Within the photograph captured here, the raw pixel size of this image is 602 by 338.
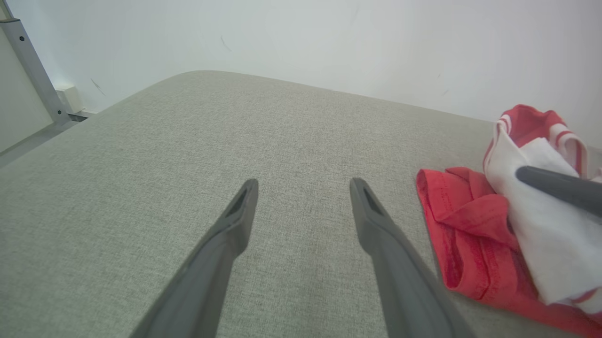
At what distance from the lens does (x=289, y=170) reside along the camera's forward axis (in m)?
0.231

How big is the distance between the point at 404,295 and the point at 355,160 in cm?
20.1

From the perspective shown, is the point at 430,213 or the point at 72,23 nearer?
the point at 430,213

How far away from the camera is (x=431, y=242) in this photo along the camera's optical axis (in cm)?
18.9

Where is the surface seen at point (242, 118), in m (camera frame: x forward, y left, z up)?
(0.297, 0.076, 0.080)

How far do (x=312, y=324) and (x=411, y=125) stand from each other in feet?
1.000

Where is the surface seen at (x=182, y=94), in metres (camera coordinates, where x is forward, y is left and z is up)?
(0.348, 0.184, 0.133)

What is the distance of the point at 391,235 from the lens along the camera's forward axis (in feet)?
0.246

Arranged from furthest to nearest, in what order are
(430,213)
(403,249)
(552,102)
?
1. (552,102)
2. (430,213)
3. (403,249)

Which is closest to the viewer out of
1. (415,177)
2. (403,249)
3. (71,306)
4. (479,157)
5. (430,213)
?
(403,249)

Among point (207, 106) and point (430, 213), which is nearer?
point (430, 213)

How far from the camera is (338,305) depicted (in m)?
0.154

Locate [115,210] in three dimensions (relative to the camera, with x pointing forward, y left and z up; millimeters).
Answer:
(184, 153, -26)

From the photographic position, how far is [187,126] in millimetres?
274

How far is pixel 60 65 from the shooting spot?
0.672m

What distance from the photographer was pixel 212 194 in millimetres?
202

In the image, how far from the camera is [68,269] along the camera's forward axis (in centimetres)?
14.9

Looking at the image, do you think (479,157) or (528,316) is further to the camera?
(479,157)

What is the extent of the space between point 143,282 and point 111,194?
0.094m

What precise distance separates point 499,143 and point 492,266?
0.094 m

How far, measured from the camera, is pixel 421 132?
32.4cm

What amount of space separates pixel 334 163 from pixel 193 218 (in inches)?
5.76

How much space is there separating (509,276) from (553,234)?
0.125 feet
